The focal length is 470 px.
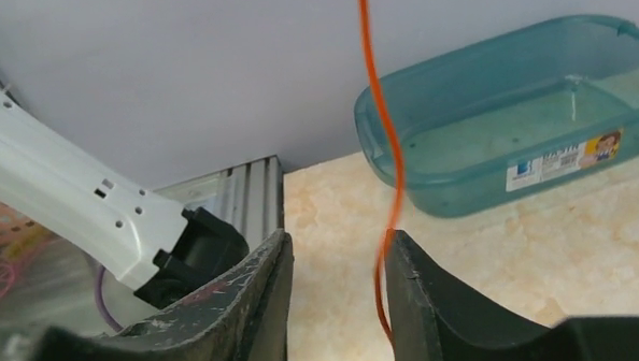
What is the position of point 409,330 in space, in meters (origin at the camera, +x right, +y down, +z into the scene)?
(0.019, 0.031, 0.095)

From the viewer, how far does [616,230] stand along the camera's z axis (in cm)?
43.1

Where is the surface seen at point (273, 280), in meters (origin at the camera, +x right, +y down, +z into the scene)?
(-0.010, 0.023, 0.109)

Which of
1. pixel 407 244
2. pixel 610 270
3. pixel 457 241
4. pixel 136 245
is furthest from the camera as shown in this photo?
pixel 457 241

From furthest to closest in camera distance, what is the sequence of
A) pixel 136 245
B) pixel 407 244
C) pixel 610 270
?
pixel 610 270, pixel 136 245, pixel 407 244

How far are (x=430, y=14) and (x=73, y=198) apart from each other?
1.546 ft

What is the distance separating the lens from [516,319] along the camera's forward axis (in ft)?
0.250

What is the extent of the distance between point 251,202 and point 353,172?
5.74 inches

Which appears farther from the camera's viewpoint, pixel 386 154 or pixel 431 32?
pixel 431 32

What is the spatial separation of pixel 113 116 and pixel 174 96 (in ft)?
0.304

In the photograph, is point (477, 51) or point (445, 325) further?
point (477, 51)

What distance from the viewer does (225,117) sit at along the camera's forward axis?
674mm

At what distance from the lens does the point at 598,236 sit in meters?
0.433

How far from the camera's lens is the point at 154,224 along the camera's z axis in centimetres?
37.6

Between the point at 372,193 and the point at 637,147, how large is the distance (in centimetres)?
30.0

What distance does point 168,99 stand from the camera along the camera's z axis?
25.69 inches

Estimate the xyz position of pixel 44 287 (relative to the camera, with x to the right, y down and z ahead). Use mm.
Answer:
(-357, 139, 632)

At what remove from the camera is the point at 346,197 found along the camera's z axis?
1.961 feet

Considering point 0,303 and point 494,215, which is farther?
point 0,303

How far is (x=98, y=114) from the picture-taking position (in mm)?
661

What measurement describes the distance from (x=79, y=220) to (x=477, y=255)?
35.8 cm

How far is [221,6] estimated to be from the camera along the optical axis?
58.1 centimetres

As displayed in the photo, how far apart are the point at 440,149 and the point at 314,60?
208 millimetres
